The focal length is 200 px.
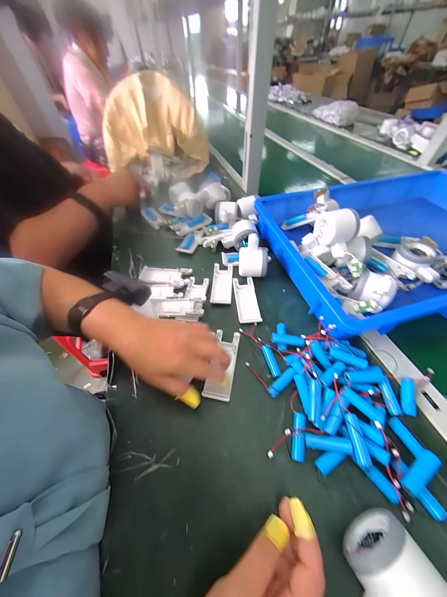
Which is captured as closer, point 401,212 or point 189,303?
point 189,303

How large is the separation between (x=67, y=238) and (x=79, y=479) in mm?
455

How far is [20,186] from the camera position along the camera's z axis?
39.2 centimetres

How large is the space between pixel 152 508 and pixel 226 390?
5.72 inches

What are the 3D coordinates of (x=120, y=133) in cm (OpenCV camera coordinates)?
(-37.4, -59.8, 74.1)

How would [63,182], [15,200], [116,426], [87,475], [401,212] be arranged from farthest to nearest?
[401,212], [63,182], [15,200], [116,426], [87,475]

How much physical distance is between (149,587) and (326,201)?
0.651m

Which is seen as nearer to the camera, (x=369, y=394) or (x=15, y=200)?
(x=369, y=394)

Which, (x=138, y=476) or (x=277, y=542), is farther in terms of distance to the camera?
(x=138, y=476)

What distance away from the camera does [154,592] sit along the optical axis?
191 millimetres

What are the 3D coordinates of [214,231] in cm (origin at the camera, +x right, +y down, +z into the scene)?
(-2.2, -16.1, 49.4)

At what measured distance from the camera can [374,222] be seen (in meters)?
0.430

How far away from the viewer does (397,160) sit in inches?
33.41

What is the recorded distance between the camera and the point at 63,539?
0.556 ft

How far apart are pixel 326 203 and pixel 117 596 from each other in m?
0.661

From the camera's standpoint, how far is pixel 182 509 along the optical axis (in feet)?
0.734

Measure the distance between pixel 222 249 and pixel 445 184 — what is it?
2.070 ft

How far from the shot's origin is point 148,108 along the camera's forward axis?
80.6cm

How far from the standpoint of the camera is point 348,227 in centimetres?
35.4

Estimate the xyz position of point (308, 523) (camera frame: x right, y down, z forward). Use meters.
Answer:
(0.075, 0.199, 0.181)

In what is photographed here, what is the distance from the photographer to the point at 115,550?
0.206 meters

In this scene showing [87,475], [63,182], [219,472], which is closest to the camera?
[87,475]

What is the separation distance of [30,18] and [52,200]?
1.107ft
